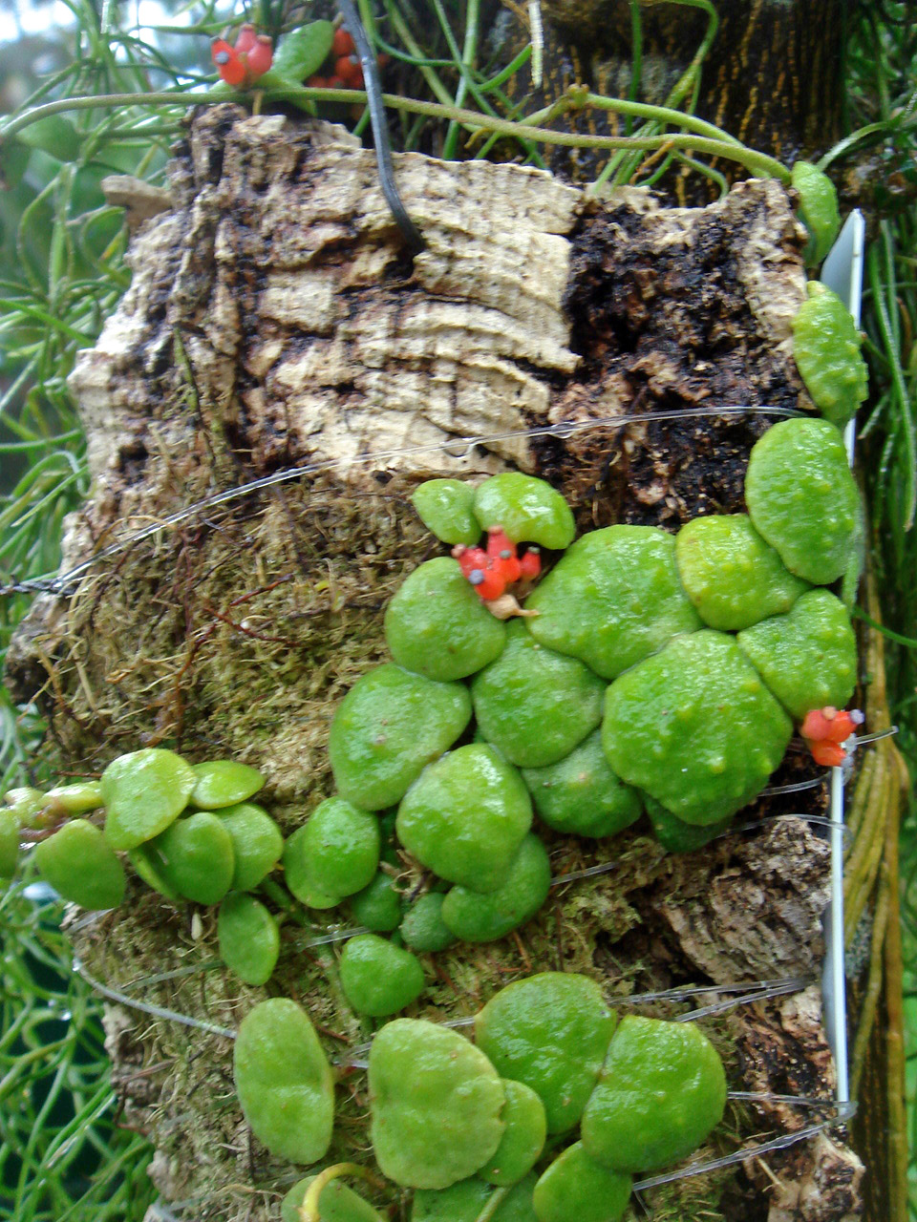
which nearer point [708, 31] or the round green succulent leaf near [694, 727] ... The round green succulent leaf near [694, 727]
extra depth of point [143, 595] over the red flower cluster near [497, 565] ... 3.5 cm
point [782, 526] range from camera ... 16.9 cm
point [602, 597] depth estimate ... 16.8 cm
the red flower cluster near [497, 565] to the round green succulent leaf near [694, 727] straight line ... 4.0 cm
